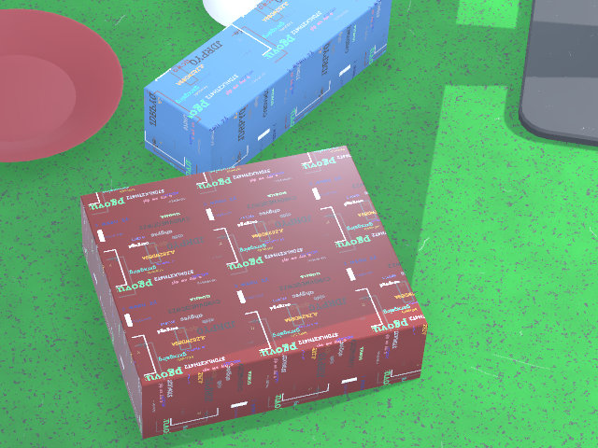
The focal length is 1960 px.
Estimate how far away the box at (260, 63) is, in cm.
154.8
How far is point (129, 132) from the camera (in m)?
1.536
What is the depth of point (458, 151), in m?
1.539
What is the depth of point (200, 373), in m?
1.303
